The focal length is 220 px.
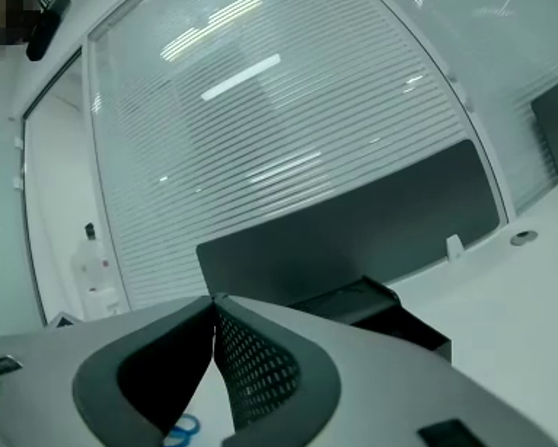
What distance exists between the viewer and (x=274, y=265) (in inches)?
22.20

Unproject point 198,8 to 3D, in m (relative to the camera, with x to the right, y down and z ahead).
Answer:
(-0.266, -0.862, 0.588)

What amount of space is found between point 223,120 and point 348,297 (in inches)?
22.12

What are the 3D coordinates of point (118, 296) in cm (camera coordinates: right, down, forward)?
(-57.5, 30.1, 67.8)

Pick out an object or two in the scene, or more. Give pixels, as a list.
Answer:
- blue scissors [178,436]

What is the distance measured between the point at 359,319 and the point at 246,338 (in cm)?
30.3

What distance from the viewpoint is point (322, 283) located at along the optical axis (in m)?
0.55

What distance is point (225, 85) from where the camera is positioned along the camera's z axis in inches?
23.35

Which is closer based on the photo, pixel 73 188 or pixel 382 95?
pixel 382 95

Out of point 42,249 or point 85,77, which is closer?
point 85,77

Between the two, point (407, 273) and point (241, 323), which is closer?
point (241, 323)

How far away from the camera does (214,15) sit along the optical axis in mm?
583

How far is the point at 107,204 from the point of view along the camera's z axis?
0.68 meters

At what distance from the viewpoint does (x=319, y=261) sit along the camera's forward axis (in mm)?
549

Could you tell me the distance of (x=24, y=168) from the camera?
83.0cm

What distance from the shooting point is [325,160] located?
0.57 metres

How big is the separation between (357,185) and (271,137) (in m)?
0.26

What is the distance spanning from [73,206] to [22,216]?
1.260 ft
